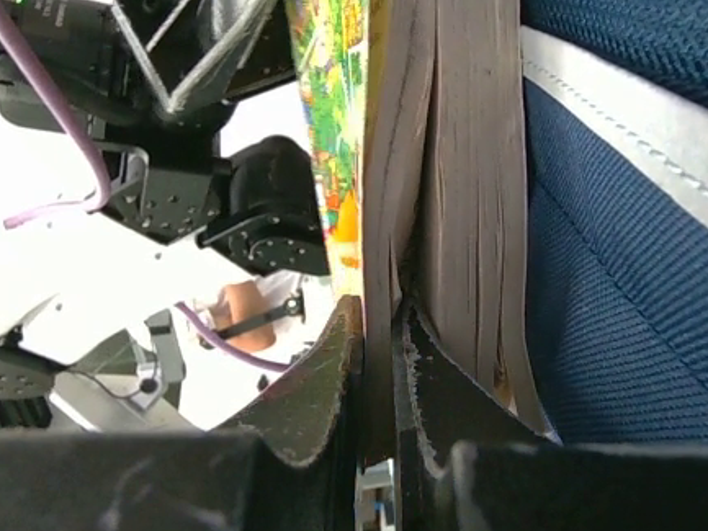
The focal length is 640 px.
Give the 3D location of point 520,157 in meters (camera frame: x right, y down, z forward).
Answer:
(0.035, -0.023, 0.131)

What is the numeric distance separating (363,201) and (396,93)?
0.87 inches

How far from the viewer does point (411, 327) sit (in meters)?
0.12

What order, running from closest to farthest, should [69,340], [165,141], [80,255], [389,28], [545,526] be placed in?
1. [545,526]
2. [389,28]
3. [165,141]
4. [80,255]
5. [69,340]

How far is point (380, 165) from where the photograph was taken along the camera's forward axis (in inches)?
4.93

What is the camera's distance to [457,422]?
8.0 cm

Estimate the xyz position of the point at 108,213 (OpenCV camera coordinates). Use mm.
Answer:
(-148, -32, 397)

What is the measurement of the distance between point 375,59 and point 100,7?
0.837 feet

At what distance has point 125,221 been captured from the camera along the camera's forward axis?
15.79 inches

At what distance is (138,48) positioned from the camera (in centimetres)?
23.5

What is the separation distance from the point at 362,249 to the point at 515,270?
0.112 ft

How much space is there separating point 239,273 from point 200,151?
0.373 feet

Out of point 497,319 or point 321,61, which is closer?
point 497,319

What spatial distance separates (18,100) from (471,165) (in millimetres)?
278

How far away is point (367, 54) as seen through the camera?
121mm

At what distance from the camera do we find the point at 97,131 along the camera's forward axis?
1.132ft

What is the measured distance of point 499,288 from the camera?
13.6 cm

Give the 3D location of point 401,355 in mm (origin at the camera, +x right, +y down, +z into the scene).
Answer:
(8, 15, 107)

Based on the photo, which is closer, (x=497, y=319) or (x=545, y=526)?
(x=545, y=526)

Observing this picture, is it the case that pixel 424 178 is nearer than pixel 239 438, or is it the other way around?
pixel 239 438

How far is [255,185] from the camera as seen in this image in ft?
1.42

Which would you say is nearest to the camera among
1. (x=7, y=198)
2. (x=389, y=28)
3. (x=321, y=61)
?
(x=389, y=28)
